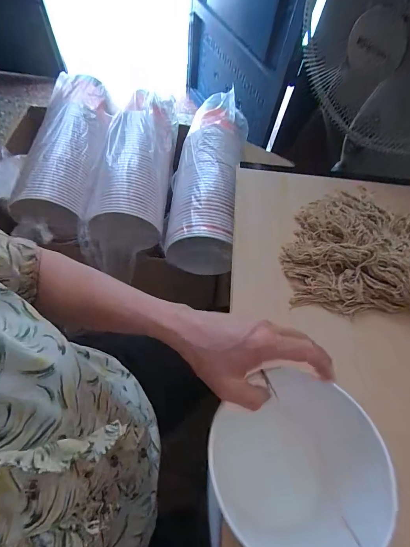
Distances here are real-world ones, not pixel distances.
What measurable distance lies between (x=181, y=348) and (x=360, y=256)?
0.371 metres

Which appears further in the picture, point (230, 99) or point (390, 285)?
point (230, 99)

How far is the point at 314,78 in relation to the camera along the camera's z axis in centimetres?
109.7

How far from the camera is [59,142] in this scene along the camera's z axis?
2.244 feet

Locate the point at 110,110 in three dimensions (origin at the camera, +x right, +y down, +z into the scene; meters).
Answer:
(-0.265, -0.456, 0.796)

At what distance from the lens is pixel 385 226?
1.834 feet

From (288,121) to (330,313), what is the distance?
3.475 ft

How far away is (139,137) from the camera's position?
695 millimetres

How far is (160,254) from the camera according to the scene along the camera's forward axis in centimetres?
75.7

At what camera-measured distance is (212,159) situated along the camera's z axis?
0.694 metres

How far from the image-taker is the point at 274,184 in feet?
2.038

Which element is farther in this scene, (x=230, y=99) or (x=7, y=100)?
(x=7, y=100)

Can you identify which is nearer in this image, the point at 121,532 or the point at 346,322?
the point at 121,532

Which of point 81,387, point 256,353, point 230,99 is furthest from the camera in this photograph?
point 230,99

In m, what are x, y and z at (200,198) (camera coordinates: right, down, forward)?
(-0.010, -0.163, 0.635)

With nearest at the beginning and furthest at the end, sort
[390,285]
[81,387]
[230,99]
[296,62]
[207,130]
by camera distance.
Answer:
[81,387], [390,285], [207,130], [230,99], [296,62]

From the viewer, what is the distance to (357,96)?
1.195 m

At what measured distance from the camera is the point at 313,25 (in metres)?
0.967

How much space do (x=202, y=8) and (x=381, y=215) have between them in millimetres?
1948

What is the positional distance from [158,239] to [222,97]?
1.507ft

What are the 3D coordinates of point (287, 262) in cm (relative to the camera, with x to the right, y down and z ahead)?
(14.3, -2.1, 52.9)

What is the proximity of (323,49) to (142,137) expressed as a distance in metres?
0.802

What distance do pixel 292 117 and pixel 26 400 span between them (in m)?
1.378
